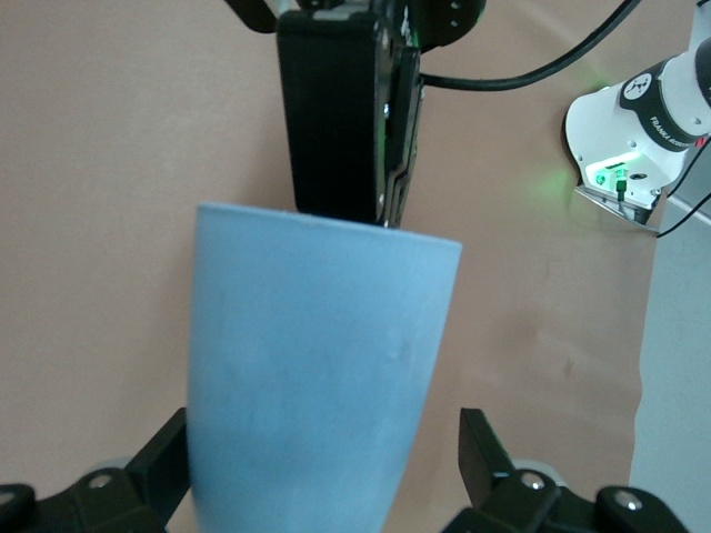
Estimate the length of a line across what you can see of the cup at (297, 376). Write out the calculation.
True size ≈ 6.4 cm
Edges: (189, 366), (426, 390)
Apparent size = sqrt((426 - 189)^2 + (390 - 366)^2) = 238 px
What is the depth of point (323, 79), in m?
0.127
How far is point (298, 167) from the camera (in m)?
0.148
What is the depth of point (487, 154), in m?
0.618
